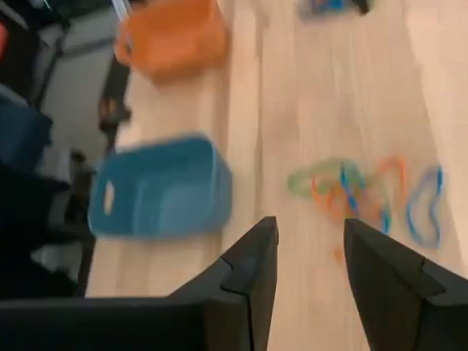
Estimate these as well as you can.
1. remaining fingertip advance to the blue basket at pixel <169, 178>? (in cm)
28.1
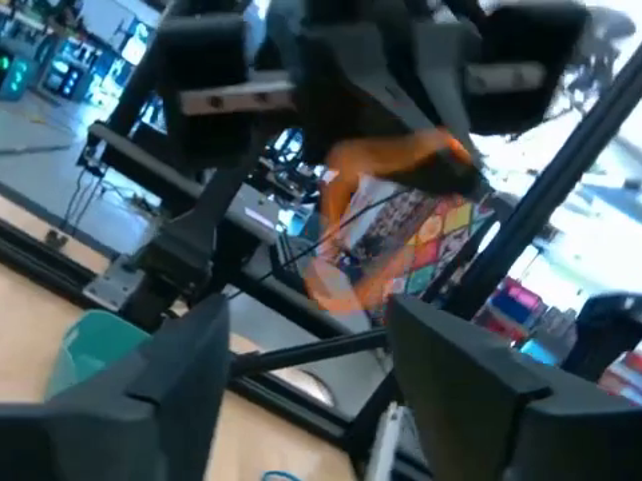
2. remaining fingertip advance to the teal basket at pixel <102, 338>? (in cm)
31.5
